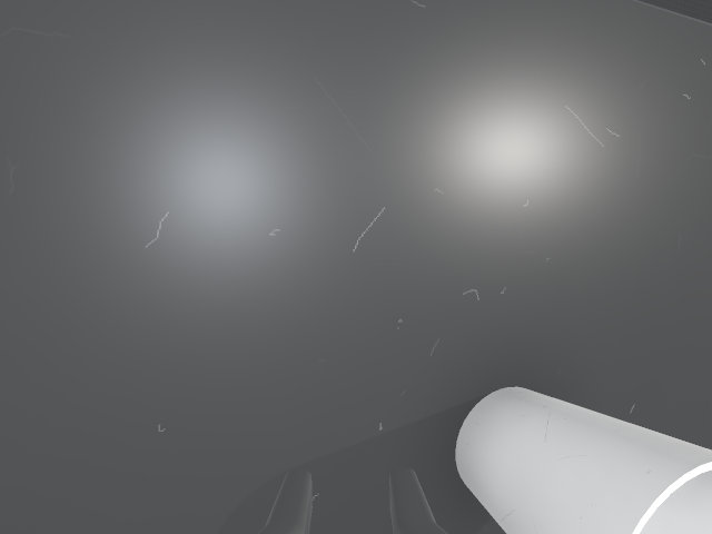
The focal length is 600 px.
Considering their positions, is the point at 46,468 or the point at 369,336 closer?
the point at 46,468

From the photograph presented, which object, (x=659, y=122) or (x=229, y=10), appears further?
(x=659, y=122)

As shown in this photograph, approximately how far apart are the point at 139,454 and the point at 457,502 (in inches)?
6.15

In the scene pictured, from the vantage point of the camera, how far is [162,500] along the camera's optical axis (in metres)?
0.239

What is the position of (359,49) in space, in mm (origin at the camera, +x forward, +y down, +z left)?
(243, -89, -2)

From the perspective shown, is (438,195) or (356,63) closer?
(356,63)

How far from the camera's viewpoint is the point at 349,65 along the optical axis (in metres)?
0.242

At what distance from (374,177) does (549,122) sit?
0.095 m

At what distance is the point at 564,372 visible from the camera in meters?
0.312

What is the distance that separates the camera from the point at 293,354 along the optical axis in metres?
0.251

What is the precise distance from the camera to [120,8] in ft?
0.680

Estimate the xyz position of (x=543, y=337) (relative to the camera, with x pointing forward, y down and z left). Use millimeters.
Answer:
(303, 36, -95)

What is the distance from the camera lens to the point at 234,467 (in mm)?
249

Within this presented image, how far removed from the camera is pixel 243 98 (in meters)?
0.228

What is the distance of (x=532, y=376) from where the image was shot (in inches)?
11.95

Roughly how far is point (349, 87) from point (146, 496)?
0.183 m

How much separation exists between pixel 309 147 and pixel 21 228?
10.9 centimetres
